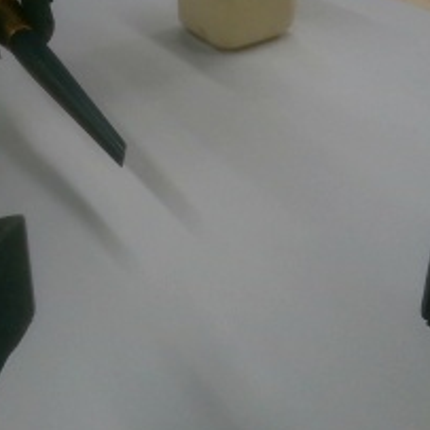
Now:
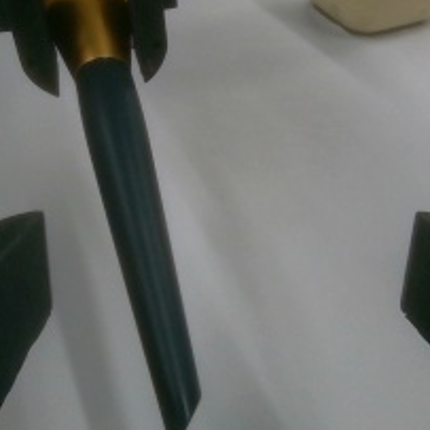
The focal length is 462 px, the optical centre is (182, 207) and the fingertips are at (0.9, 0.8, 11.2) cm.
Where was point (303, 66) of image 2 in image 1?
[185, 81]
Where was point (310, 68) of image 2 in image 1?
[191, 83]
